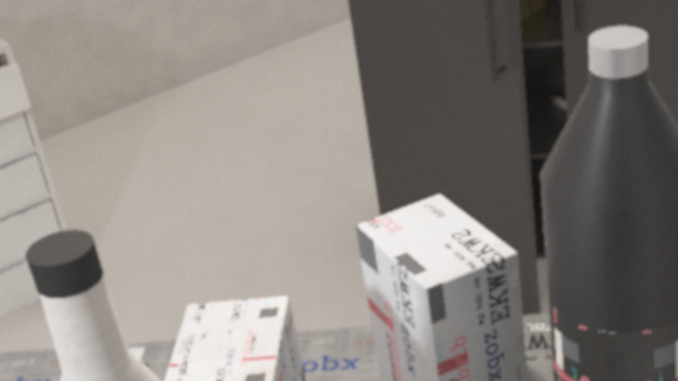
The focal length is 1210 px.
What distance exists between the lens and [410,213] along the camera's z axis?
2.618 ft

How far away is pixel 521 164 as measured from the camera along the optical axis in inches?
83.94

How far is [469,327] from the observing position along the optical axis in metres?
0.744

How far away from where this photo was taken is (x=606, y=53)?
0.613m

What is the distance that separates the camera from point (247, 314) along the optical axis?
0.726 meters

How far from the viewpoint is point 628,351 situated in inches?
26.17

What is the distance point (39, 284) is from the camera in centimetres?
53.0
